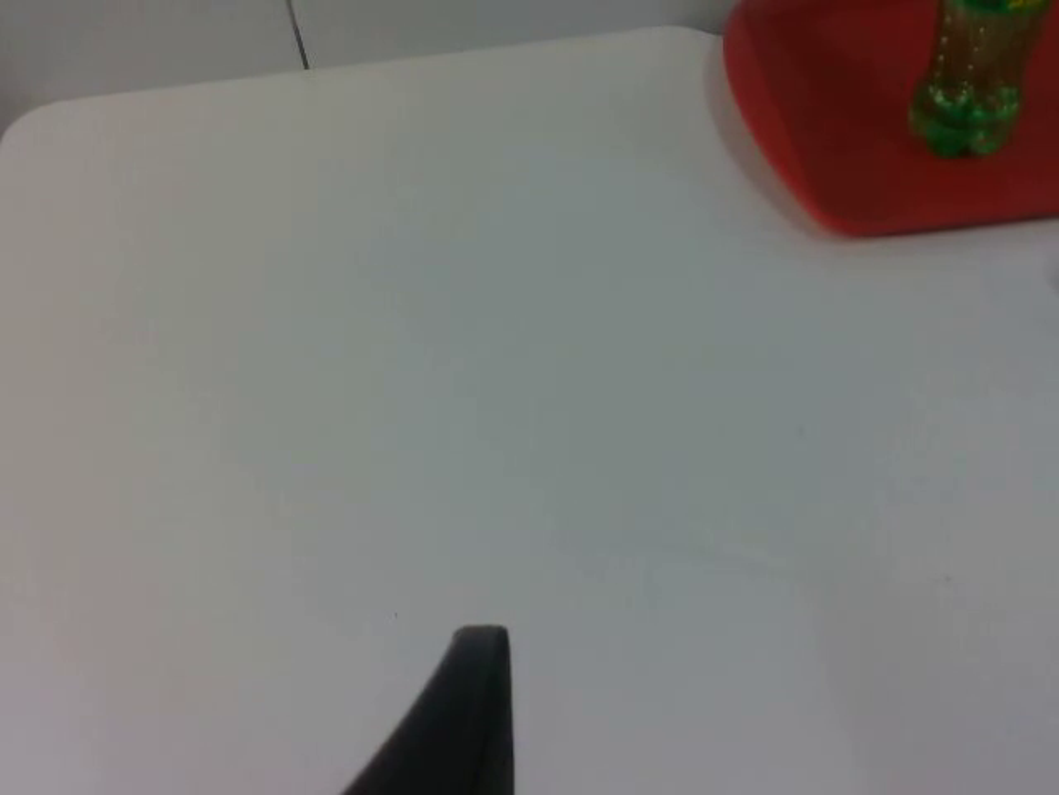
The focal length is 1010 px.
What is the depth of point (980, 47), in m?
0.562
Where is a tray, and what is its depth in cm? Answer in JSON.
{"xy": [861, 149], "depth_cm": 63.1}
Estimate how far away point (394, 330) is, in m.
0.562
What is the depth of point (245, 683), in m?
0.430
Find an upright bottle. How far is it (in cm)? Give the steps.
Pixel: (972, 75)
Endpoints: (930, 60), (1019, 85)
Span in pixels = sqrt((1019 - 930)^2 + (85 - 60)^2) = 92 px
Real span: about 5.3 cm
Depth = focal length * real span / span in pixels = 1010 * 5.3 / 92 = 58.2 cm
